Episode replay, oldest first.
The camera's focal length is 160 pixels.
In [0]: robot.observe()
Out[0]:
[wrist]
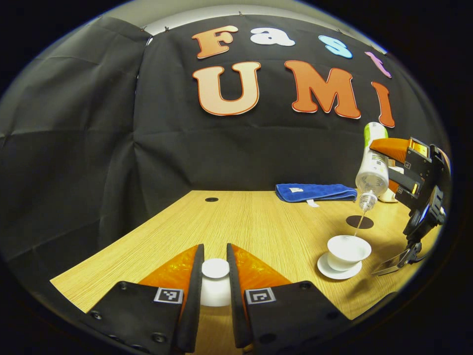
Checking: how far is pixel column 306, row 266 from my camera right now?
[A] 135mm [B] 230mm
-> [B] 230mm
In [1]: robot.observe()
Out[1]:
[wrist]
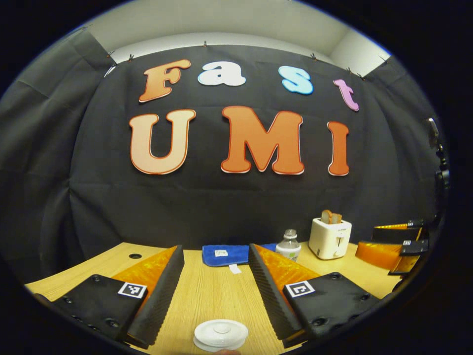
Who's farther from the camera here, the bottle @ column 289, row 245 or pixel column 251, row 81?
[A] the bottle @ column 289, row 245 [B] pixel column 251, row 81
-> [B] pixel column 251, row 81
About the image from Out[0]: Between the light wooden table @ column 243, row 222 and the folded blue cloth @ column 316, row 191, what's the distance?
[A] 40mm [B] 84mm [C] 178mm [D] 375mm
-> [D] 375mm
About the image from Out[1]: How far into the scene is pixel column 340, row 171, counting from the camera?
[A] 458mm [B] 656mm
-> [B] 656mm
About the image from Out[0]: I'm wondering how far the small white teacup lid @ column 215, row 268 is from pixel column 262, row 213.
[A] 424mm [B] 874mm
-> [A] 424mm
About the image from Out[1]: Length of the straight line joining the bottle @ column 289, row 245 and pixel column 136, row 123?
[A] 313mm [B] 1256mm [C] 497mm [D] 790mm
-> [D] 790mm
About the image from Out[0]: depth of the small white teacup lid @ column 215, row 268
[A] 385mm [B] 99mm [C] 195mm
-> [B] 99mm
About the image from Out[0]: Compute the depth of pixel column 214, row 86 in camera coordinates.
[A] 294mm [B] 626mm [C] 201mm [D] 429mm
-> [B] 626mm
